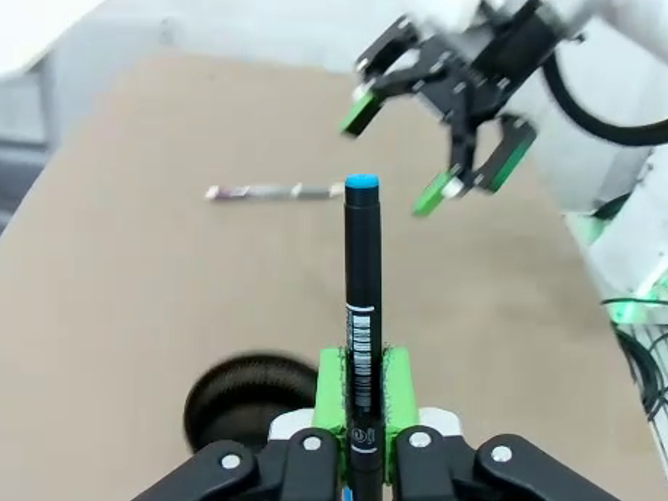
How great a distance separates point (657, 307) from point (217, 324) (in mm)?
627

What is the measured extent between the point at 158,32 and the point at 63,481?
58.63 inches

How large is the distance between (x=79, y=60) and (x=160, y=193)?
4.456ft

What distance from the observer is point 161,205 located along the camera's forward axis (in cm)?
49.1

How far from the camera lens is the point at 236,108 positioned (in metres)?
0.634

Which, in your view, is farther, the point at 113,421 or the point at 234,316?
the point at 234,316

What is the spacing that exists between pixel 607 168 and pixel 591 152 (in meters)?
0.112

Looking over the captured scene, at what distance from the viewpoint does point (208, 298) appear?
0.421 meters

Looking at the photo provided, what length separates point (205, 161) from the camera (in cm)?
55.0

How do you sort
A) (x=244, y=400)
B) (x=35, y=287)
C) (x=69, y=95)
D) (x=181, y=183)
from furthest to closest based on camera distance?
(x=69, y=95) → (x=181, y=183) → (x=35, y=287) → (x=244, y=400)

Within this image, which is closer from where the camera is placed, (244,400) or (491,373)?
(244,400)

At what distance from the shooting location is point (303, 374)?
27.9 cm

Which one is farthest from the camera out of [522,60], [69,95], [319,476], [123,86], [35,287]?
[69,95]

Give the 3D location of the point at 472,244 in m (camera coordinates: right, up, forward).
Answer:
(0.140, 0.006, 0.521)

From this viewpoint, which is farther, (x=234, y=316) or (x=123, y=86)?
(x=123, y=86)

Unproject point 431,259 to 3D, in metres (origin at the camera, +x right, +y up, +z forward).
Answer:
(0.092, -0.008, 0.495)

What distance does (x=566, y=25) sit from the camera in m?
0.308

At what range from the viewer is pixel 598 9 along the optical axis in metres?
0.309

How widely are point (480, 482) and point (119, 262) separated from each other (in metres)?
0.400

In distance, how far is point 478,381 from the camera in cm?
40.1

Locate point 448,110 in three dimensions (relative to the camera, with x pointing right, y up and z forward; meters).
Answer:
(0.078, 0.097, 0.350)

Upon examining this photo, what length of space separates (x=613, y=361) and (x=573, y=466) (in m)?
0.127

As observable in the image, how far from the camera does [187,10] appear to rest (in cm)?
143.4
